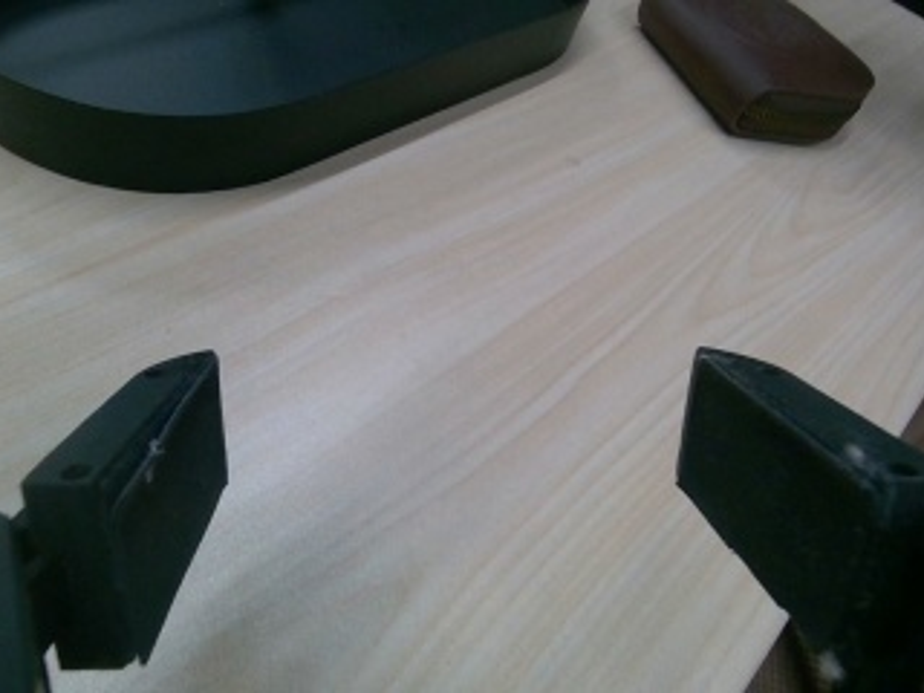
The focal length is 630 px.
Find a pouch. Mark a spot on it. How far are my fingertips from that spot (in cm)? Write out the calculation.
Where the fingertips would meet: at (446, 388), depth ≈ 11.4 cm
Pouch: at (755, 64), depth ≈ 28.1 cm
Ahead = object depth − fingertip depth = 28.1 − 11.4 = 16.7 cm
Right of the fingertips ≈ 15.4 cm
Down from the fingertips ≈ -13.5 cm
Total distance = √(ahead² + right² + down²) = √(16.7² + 15.4² + (-13.5)²) = 26.4 cm
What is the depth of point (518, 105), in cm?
26.9
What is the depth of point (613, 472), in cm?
17.7
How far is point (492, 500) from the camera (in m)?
0.164
